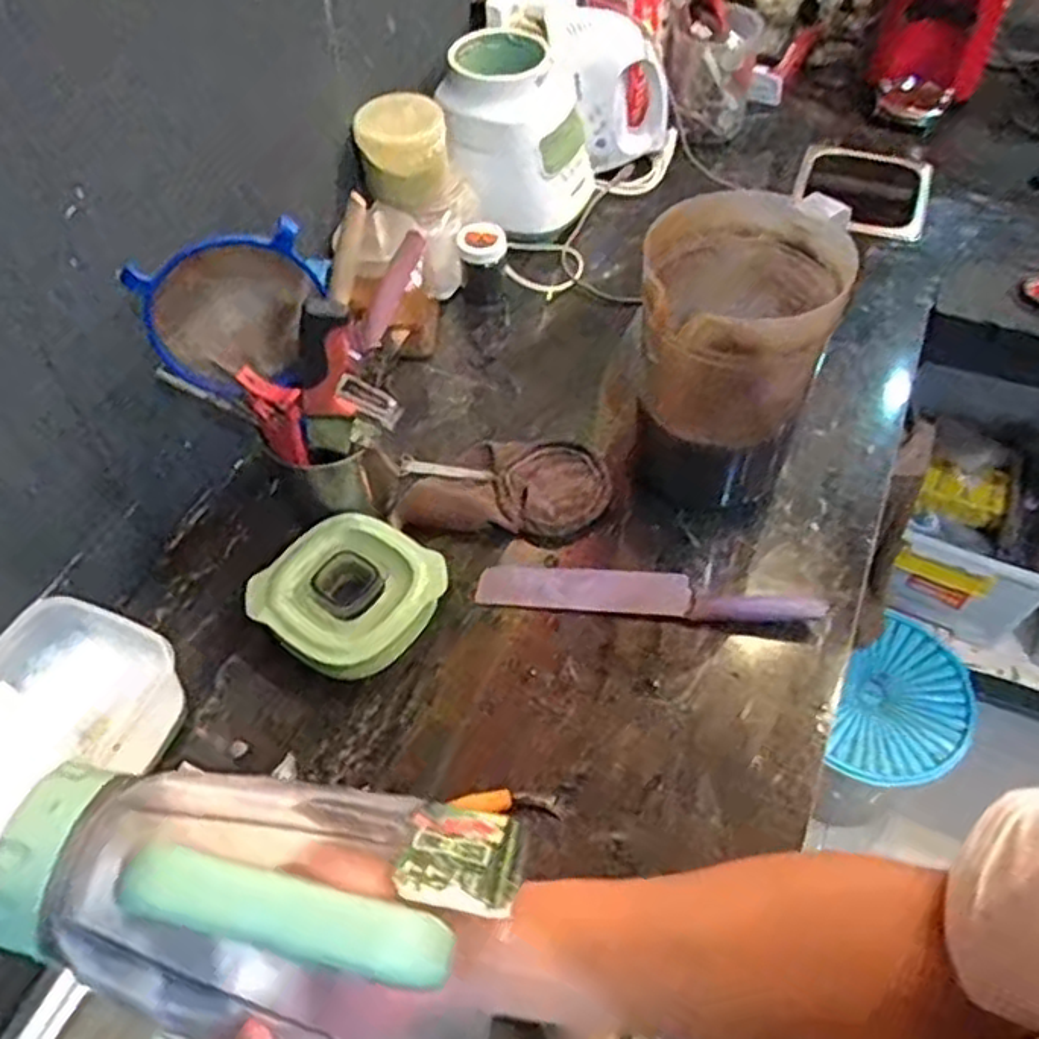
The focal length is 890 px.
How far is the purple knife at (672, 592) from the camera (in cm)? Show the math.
Edge pixels: (478, 581), (828, 608)
True size parallel to the image plane ≈ 30.8 cm
Size in pixels = sqrt((828 - 478)^2 + (608 - 581)^2) = 351 px
Depth = focal length * true size / size in pixels = 890 * 30.8 / 351 = 78.1 cm
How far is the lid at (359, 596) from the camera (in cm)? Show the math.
Edge pixels: (399, 530), (292, 656)
True size parallel to the image plane ≈ 14.1 cm
Size in pixels = sqrt((399 - 292)^2 + (656 - 530)^2) = 165 px
Depth = focal length * true size / size in pixels = 890 * 14.1 / 165 = 76.1 cm
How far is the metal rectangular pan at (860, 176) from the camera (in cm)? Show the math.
Edge pixels: (794, 180), (928, 207)
True size parallel to the image plane ≈ 17.9 cm
Size in pixels = sqrt((928 - 794)^2 + (207 - 180)^2) = 137 px
Depth = focal length * true size / size in pixels = 890 * 17.9 / 137 = 116.3 cm
